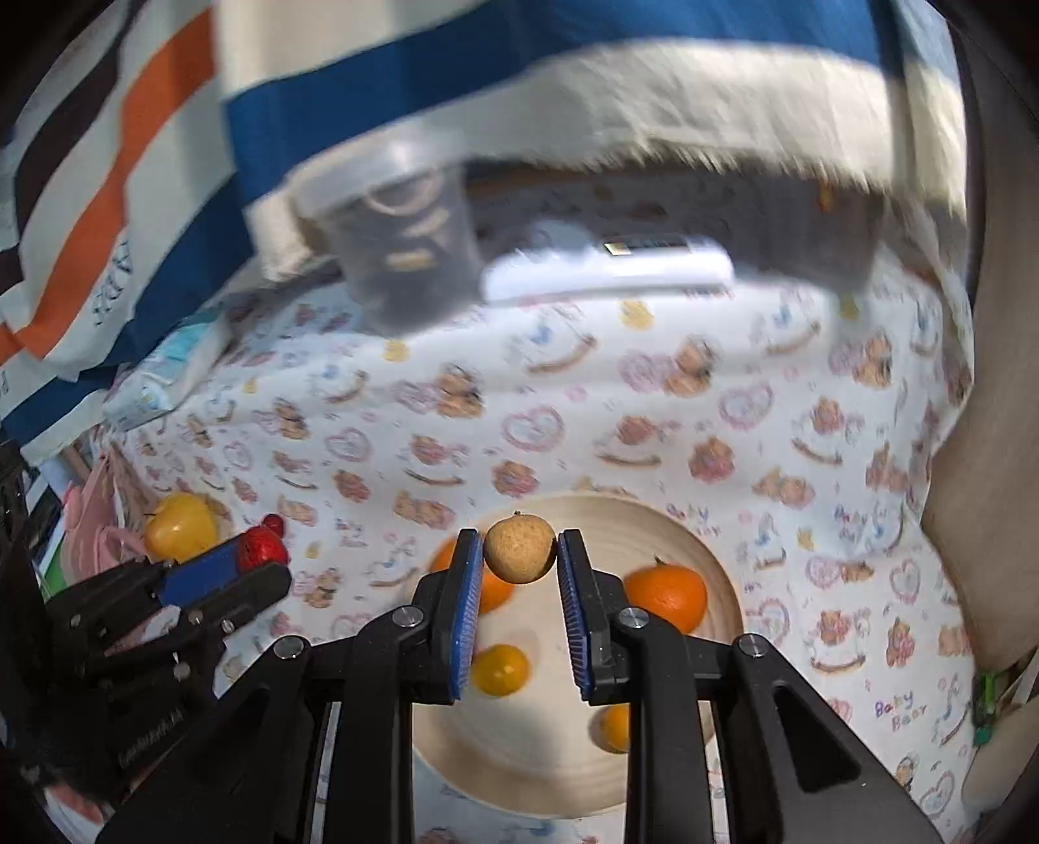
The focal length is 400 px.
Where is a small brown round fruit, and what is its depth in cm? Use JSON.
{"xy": [517, 543], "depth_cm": 11.7}
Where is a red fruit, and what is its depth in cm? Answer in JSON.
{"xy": [261, 546], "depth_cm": 14.0}
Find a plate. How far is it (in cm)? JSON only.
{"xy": [525, 751], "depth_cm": 15.9}
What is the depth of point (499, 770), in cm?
15.0
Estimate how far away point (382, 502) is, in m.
0.296
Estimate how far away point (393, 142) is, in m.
0.141
